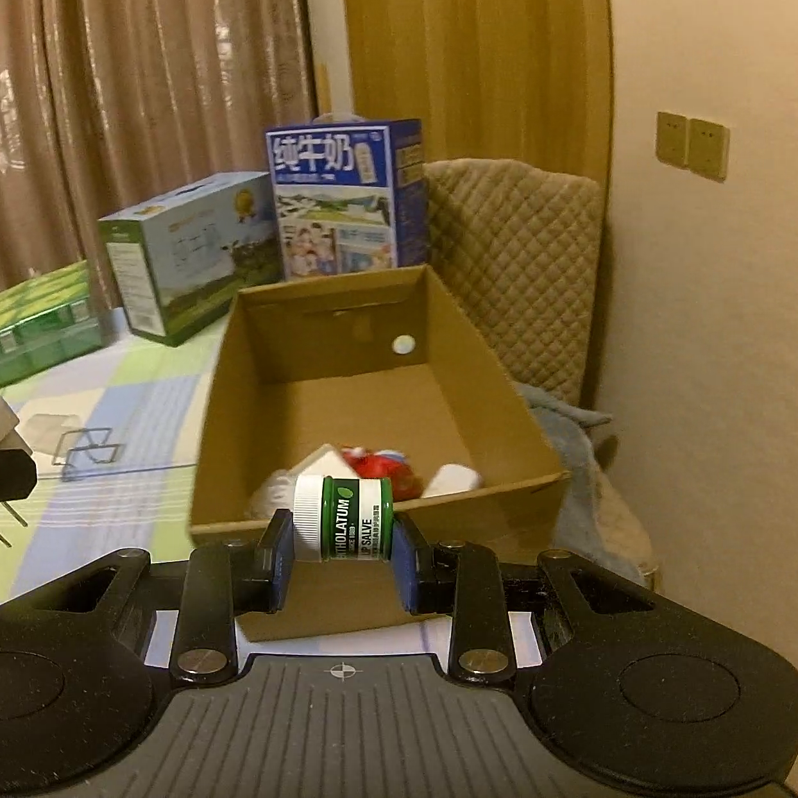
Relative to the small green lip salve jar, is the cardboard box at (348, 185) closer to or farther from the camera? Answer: farther
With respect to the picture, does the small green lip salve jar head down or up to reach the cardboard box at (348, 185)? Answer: up
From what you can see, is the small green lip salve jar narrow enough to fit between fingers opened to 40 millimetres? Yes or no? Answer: yes
